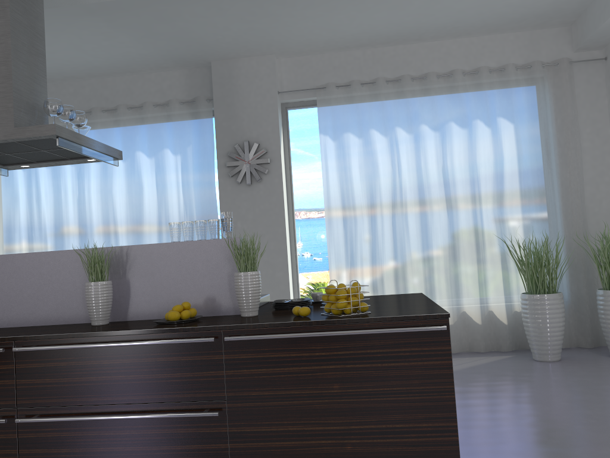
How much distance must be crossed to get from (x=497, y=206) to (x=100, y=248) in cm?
422

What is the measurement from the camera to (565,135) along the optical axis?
5.71 m

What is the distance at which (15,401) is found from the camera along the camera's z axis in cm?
270

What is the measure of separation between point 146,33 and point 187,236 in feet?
10.1

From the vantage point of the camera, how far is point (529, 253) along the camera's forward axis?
5.04 m

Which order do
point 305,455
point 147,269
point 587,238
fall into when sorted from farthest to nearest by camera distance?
point 587,238, point 147,269, point 305,455

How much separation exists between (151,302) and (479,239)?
12.8 feet

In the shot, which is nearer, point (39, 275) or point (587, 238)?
point (39, 275)

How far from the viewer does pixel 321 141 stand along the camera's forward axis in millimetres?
6060

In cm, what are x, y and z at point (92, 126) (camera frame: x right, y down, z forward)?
(-256, -123, 636)

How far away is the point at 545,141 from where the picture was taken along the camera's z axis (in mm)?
5717

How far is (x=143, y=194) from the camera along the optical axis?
6.30m

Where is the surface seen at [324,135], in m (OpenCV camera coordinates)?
(0.23, -1.07, 6.05)

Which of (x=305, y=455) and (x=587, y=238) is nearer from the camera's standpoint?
(x=305, y=455)

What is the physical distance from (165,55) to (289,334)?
443 centimetres

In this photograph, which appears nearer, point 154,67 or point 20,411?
point 20,411

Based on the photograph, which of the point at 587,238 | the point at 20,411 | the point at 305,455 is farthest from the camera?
the point at 587,238

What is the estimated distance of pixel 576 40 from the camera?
571cm

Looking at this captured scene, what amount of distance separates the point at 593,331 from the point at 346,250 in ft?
8.95

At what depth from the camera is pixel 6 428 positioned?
2.70 metres

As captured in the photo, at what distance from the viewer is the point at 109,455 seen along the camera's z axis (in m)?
2.63

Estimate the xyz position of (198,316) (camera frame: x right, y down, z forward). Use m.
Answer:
(-0.59, 0.48, 2.93)

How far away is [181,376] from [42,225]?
184 inches
